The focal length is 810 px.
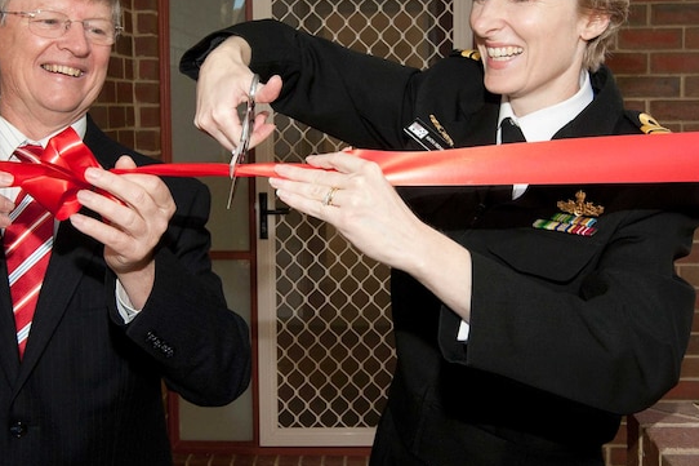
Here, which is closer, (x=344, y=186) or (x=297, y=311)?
(x=344, y=186)

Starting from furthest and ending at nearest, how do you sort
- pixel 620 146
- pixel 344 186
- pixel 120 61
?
1. pixel 120 61
2. pixel 620 146
3. pixel 344 186

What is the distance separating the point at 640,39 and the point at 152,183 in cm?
344

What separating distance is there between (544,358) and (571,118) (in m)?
0.58

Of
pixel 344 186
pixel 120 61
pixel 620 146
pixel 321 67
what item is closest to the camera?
pixel 344 186

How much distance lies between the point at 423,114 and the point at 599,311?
2.21ft

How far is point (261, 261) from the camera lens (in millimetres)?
4281

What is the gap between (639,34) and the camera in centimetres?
407

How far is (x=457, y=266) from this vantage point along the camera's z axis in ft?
3.61

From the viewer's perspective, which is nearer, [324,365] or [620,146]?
[620,146]

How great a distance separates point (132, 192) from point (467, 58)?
3.13 ft

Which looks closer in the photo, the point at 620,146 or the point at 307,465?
the point at 620,146

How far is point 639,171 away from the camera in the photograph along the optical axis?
128cm

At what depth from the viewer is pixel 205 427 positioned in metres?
4.42

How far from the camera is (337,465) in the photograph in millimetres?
4333

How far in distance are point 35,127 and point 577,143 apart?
1031 millimetres

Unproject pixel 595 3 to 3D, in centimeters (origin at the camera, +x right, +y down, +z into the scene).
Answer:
(44, -41, 149)

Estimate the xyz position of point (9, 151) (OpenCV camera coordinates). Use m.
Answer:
(-0.68, -0.16, 1.56)

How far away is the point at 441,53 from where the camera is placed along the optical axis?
4.22 m

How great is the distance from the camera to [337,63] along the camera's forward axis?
71.8 inches

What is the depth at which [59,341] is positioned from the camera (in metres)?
1.48

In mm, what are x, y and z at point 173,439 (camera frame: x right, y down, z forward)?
(-972, 1139, 4426)

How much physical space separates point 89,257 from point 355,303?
2907mm
